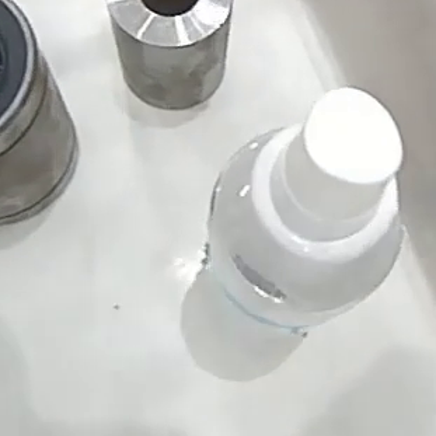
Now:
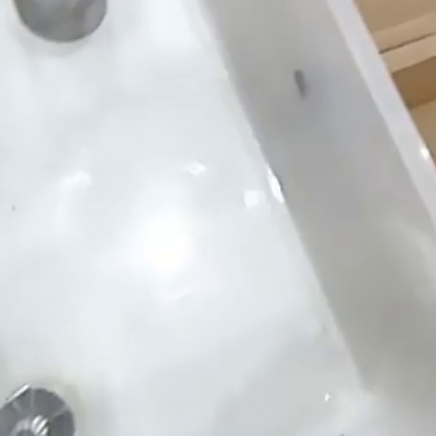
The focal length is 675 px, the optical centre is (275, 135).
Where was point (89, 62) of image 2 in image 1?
[205, 133]
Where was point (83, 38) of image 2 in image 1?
[199, 106]
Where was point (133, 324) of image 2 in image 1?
out of view
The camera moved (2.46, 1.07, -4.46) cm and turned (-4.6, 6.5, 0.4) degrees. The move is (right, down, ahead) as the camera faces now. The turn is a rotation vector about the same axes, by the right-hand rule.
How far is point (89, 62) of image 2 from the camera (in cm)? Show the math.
In image 1: (205, 133)
Lens distortion: small
Without the rotation = (205, 133) rotated by (4.6, -6.5, -0.4) degrees = (126, 79)
Parallax in x = 126 - 89 = 37 px
Pixels from centre = 126 - 275 = -149 px
Depth = (focal length × move right - pixels from centre × move ahead) / parallax = (675 × 2.46 - (-149) × (-4.46)) / 37 = (1660.5 - 664.54) / 37 = 995.96 / 37 = 26.9 cm
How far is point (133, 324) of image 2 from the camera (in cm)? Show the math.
In image 1: out of view, so can't triangulate
Depth by eye ≈ 25.5 cm
